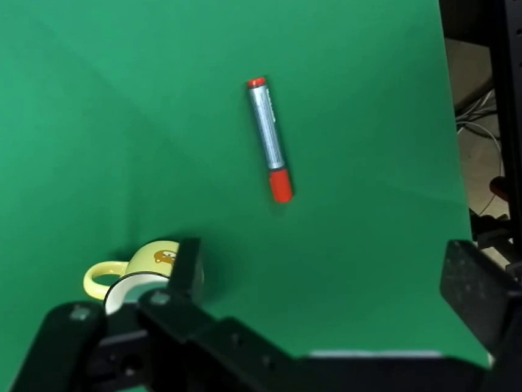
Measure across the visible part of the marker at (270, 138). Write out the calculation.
Actual size ≈ 12.8 cm
Edges: (257, 78), (284, 203)
Size in the image = √((284 − 257)² + (203 − 78)²) = 128 px
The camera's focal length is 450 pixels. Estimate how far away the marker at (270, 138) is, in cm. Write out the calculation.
Depth = focal length × actual size / size in the image = 450 × 12.8 / 128 = 45.0 cm
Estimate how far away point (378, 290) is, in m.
0.51
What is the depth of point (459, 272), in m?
0.15
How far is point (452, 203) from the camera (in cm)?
47.4
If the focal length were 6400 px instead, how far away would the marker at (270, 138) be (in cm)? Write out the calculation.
Depth = focal length × actual size / size in the image = 6400 × 12.8 / 128 = 640.0 cm
